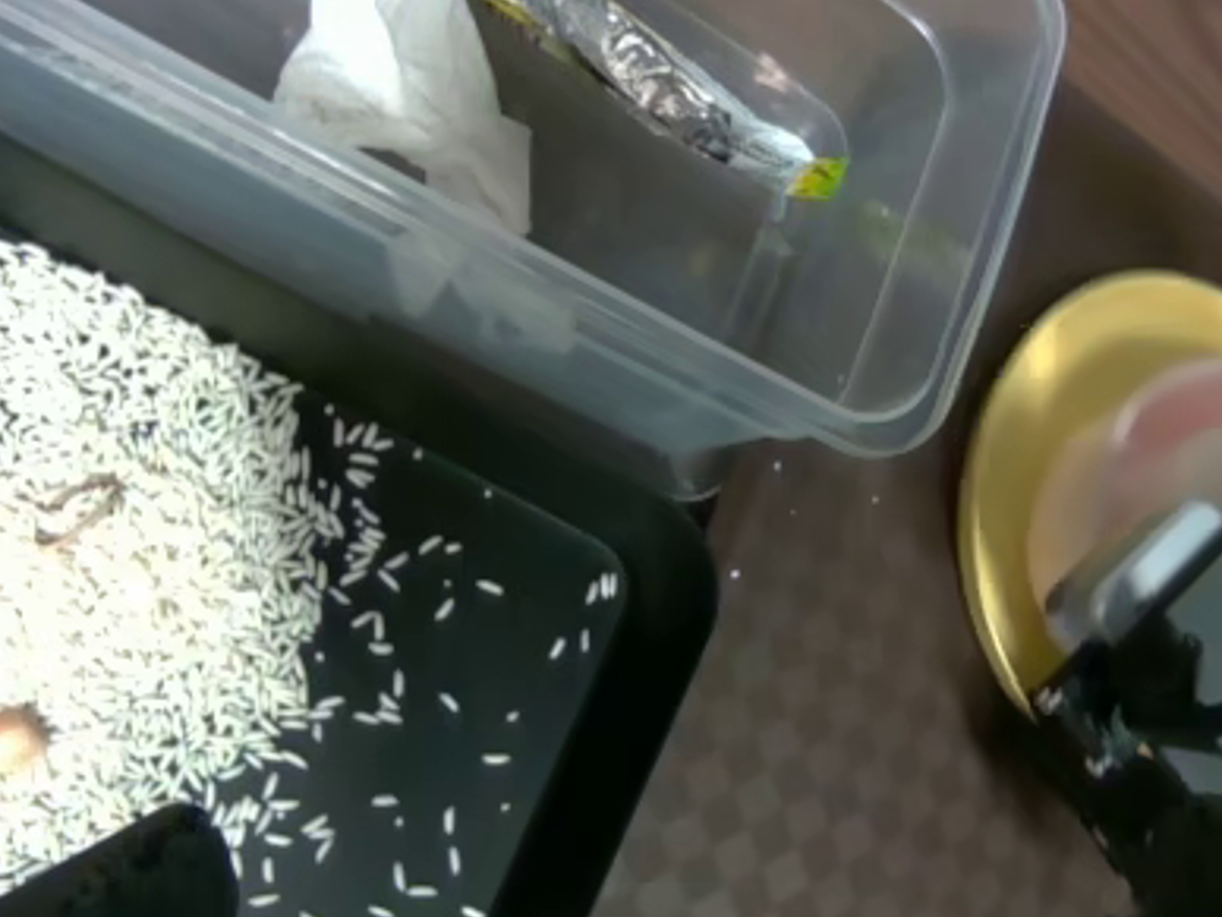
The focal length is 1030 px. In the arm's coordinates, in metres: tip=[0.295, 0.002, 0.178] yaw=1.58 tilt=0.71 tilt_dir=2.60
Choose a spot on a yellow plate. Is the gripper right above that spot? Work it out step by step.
Yellow plate: at (1151, 319)
Going straight down, the gripper lands at: (383, 709)
Error right in the picture ≈ 0.253 m
Error up in the picture ≈ 0.132 m
Picture right, in the arm's axes = (cos(yaw), sin(yaw)) = (cos(1.58), sin(1.58)) = (-0.009, 1.000)
Picture up, in the arm's axes = (-sin(yaw), cos(yaw)) = (-1.000, -0.009)
Move = error right * picture right + error up * picture up = 0.253 * (-0.009, 1.000) + 0.132 * (-1.000, -0.009) = (-0.134, 0.252) m
Goal = tip + move = (0.295, 0.002) + (-0.134, 0.252) = (0.161, 0.254) m
Length of the move = sqrt((-0.134)^2 + 0.252^2) = 0.285 m
Lined up (within 0.02 m)? 0.285 >= 0.02, so no
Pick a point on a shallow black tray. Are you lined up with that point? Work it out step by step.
Shallow black tray: at (568, 524)
Going straight down, the gripper lands at: (383, 709)
Error right in the picture ≈ 0.047 m
Error up in the picture ≈ 0.051 m
Picture right, in the arm's axes = (cos(yaw), sin(yaw)) = (cos(1.58), sin(1.58)) = (-0.009, 1.000)
Picture up, in the arm's axes = (-sin(yaw), cos(yaw)) = (-1.000, -0.009)
Move = error right * picture right + error up * picture up = 0.047 * (-0.009, 1.000) + 0.051 * (-1.000, -0.009) = (-0.051, 0.047) m
Goal = tip + move = (0.295, 0.002) + (-0.051, 0.047) = (0.244, 0.049) m
Length of the move = sqrt((-0.051)^2 + 0.047^2) = 0.069 m
Lined up (within 0.02 m)? 0.069 >= 0.02, so no
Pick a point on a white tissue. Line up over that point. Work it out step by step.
White tissue: at (385, 83)
Going straight down, the gripper lands at: (383, 709)
Error right in the picture ≈ -0.011 m
Error up in the picture ≈ 0.155 m
Picture right, in the arm's axes = (cos(yaw), sin(yaw)) = (cos(1.58), sin(1.58)) = (-0.009, 1.000)
Picture up, in the arm's axes = (-sin(yaw), cos(yaw)) = (-1.000, -0.009)
Move = error right * picture right + error up * picture up = -0.011 * (-0.009, 1.000) + 0.155 * (-1.000, -0.009) = (-0.155, -0.012) m
Goal = tip + move = (0.295, 0.002) + (-0.155, -0.012) = (0.140, -0.010) m
Length of the move = sqrt((-0.155)^2 + (-0.012)^2) = 0.155 m
Lined up before moving (within 0.02 m)? 0.155 >= 0.02, so no
